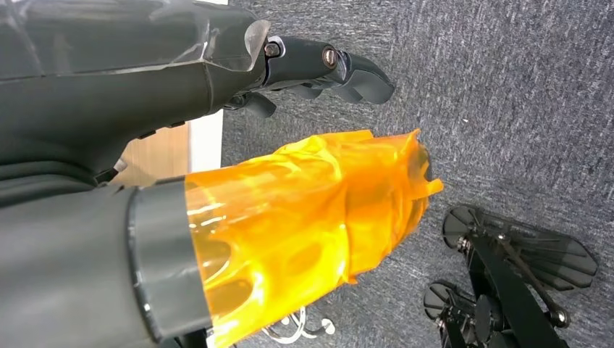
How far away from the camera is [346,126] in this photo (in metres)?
0.715
